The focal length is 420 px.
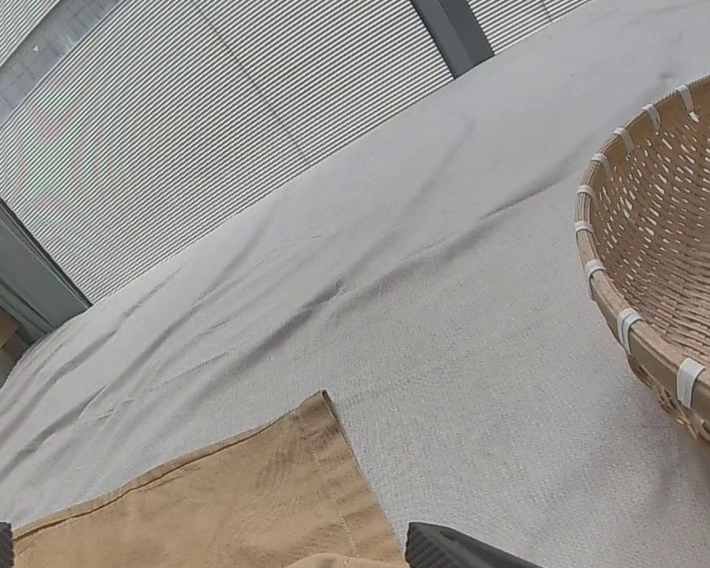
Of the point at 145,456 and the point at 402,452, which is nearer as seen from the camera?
the point at 402,452

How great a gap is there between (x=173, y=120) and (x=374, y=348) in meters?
1.050

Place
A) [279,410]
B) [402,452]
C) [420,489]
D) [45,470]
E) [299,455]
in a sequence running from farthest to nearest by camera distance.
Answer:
[45,470] > [279,410] > [299,455] > [402,452] > [420,489]

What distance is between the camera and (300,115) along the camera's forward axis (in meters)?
1.151

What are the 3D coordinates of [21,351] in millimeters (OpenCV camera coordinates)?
(-1095, 219, 1110)

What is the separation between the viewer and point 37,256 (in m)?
1.084

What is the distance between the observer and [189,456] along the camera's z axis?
1.072 ft

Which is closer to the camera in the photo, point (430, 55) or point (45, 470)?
point (45, 470)

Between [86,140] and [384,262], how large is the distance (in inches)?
43.35

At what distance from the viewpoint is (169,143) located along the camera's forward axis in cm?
112.1

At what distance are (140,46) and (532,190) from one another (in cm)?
109.2

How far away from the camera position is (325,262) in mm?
524

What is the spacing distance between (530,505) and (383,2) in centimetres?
121.0

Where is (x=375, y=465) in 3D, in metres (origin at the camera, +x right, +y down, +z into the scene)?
(0.017, 0.108, 0.251)

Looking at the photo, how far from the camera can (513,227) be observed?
0.387m

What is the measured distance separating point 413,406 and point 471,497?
78 mm

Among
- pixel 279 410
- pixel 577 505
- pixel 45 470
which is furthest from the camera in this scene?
pixel 45 470

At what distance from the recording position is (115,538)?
0.899ft

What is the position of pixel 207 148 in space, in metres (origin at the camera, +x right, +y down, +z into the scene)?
(-0.402, -0.396, 1.146)

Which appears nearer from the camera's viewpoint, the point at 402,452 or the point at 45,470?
the point at 402,452

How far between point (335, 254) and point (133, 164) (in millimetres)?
917

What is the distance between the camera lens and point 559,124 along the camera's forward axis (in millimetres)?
501

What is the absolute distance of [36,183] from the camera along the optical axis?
1.086m
